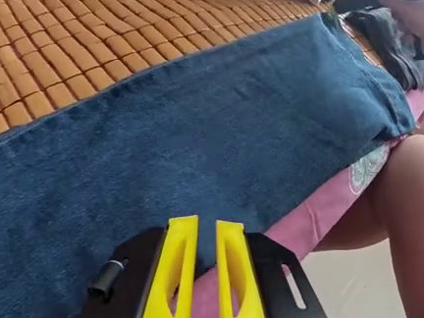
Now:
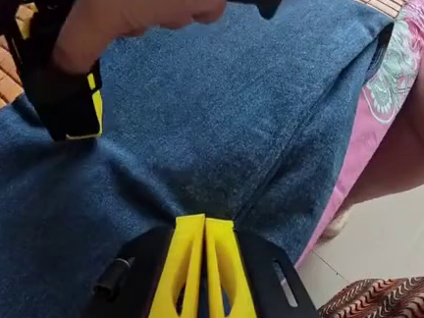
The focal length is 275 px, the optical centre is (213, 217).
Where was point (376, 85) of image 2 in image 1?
[356, 165]
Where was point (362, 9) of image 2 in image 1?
[363, 104]
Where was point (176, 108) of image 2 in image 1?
[224, 140]
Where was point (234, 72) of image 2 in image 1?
[268, 126]
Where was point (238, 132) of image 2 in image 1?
[268, 174]
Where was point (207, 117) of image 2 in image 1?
[246, 155]
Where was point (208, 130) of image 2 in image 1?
[246, 165]
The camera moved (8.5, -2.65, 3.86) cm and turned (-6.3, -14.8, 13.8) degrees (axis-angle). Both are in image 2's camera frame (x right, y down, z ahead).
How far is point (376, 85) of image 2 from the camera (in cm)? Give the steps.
Match in image 1: (356, 165)
Lens distortion: too large to triangulate
Depth: about 23.7 cm
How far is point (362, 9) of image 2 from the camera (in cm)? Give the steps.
Match in image 1: (363, 104)
Lens distortion: too large to triangulate
Depth: about 23.6 cm
